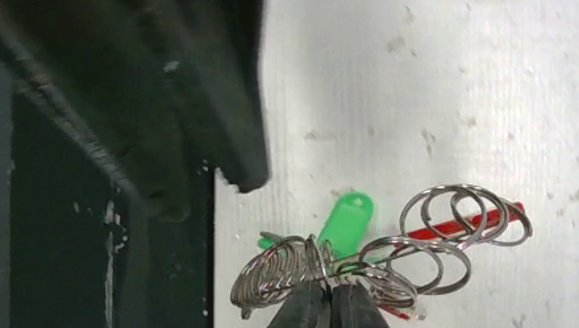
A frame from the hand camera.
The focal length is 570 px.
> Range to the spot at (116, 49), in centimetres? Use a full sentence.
The range from the camera to the spot at (116, 49) is 11.6 cm.
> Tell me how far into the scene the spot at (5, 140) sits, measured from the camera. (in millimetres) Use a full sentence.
The depth of the spot at (5, 140) is 389 mm.
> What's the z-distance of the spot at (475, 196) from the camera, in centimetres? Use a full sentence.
In this image, the depth of the spot at (475, 196) is roughly 31.4 cm.
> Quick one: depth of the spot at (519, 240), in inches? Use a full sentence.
The estimated depth of the spot at (519, 240) from the camera is 12.1 in.
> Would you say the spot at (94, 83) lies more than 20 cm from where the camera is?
No
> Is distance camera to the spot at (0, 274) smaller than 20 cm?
No
